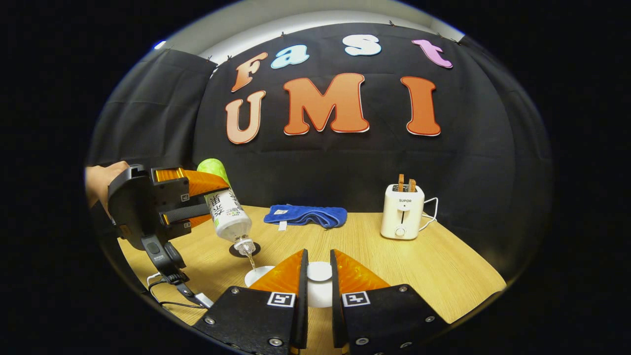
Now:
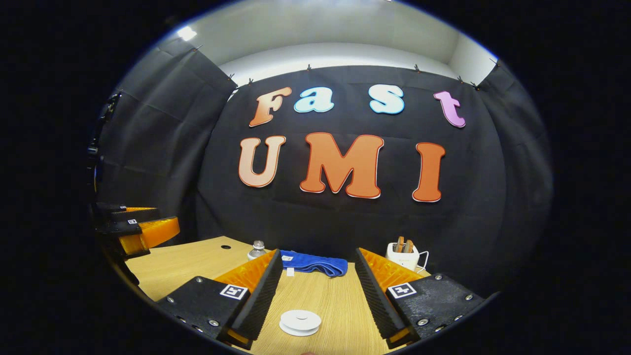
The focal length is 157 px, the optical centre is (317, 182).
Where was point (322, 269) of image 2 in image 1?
[316, 219]
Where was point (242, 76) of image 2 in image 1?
[220, 56]
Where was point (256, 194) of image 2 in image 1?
[245, 150]
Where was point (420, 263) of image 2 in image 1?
[428, 211]
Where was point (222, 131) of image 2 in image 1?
[208, 104]
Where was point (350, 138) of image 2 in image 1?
[328, 78]
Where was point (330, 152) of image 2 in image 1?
[309, 93]
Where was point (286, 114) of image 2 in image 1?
[264, 72]
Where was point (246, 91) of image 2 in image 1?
[226, 66]
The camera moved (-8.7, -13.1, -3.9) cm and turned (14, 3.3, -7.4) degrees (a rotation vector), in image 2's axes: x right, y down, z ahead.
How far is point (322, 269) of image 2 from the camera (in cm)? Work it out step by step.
In image 1: (316, 219)
Lens distortion: too large to triangulate
Depth by eye ≈ 58.3 cm
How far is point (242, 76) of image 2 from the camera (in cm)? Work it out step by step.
In image 1: (220, 56)
Lens distortion: too large to triangulate
Depth by eye ≈ 130.0 cm
